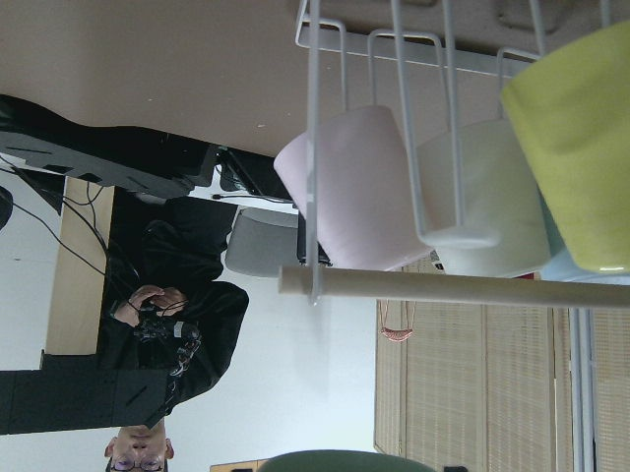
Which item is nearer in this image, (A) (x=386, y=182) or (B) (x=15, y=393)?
(A) (x=386, y=182)

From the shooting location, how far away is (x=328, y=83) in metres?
0.369

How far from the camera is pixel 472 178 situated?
0.804 feet

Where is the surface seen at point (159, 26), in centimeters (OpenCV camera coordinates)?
(-10.3, -14.2, 30.4)

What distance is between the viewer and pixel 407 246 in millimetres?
232

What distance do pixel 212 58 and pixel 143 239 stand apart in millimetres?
1100

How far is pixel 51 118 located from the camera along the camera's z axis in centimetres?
45.7

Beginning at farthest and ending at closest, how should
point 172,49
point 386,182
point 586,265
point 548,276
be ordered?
1. point 172,49
2. point 548,276
3. point 386,182
4. point 586,265

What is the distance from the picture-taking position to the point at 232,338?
5.045ft

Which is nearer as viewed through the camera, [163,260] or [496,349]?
[163,260]

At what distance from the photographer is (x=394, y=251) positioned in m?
0.231

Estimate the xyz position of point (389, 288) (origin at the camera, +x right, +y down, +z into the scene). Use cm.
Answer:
(3.3, 2.2, 20.4)

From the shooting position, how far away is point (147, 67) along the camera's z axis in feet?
1.169

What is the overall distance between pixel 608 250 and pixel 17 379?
3.345 ft

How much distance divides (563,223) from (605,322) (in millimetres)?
1206

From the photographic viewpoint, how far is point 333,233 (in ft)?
0.789

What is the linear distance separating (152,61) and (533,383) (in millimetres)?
1437

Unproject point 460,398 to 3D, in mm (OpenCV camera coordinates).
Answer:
(536, 594, 1696)

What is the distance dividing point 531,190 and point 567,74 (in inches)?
3.70

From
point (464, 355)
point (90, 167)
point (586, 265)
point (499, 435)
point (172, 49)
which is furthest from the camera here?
point (464, 355)

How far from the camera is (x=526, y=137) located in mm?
189

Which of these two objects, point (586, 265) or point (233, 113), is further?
point (233, 113)

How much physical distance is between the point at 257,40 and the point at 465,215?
0.187 m
